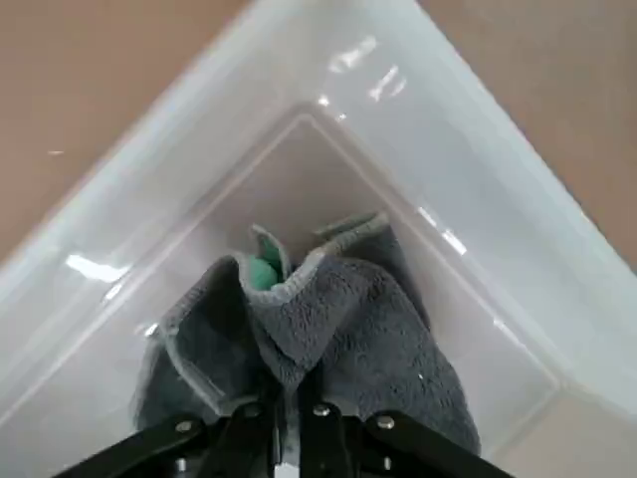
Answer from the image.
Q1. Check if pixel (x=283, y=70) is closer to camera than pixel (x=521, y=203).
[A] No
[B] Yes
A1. [B]

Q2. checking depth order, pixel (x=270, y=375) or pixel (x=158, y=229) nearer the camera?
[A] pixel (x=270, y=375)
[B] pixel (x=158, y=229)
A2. [A]

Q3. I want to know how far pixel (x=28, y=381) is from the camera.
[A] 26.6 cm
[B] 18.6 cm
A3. [B]

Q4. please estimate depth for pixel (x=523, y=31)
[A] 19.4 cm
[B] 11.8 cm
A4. [A]

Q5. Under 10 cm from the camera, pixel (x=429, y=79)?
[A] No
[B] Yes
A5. [A]

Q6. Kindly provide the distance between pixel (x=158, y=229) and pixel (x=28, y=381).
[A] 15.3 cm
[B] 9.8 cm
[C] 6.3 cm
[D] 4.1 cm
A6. [B]

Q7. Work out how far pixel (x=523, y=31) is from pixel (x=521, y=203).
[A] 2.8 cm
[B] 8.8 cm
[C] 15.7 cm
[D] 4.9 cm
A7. [B]

